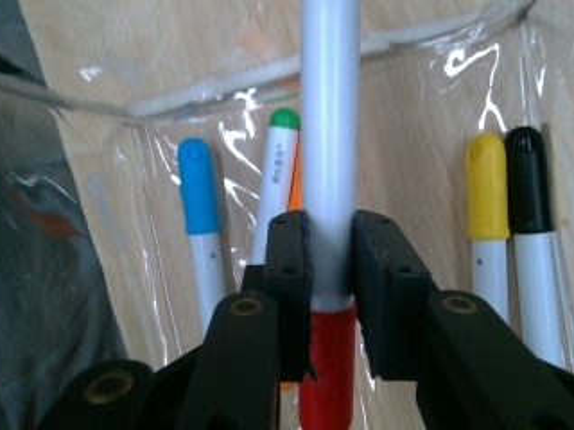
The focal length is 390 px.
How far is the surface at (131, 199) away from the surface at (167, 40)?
Approximately 3.4 inches.
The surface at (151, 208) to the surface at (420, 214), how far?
Roughly 5.5 inches in a straight line.
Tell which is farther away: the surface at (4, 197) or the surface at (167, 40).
The surface at (4, 197) is further.
